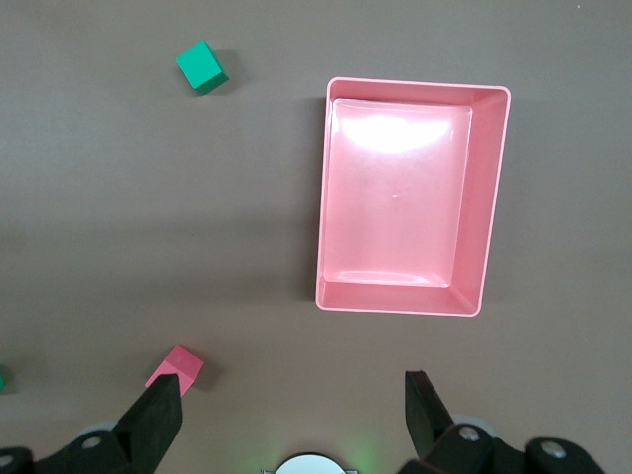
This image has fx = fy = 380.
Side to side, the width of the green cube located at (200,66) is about 5 cm.
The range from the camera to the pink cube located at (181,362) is 63 cm.
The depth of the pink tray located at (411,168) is 61 cm.
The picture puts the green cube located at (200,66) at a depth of 54 cm.
